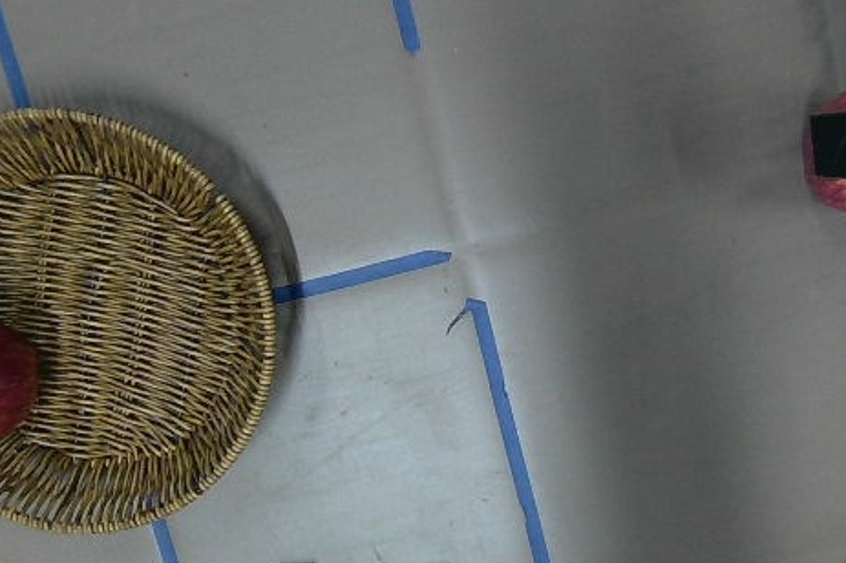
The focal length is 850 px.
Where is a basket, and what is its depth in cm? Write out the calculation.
Position in the image: (61, 223)
Opposite edges: (88, 114), (88, 531)
Size in the image = 531 - 114 = 417 px
Actual size ~ 24.7 cm
Distance = focal length * actual size / size in the image = 850 * 24.7 / 417 = 50.3 cm
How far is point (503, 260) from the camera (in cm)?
51.5
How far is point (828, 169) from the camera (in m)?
0.343
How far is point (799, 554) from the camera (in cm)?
55.7
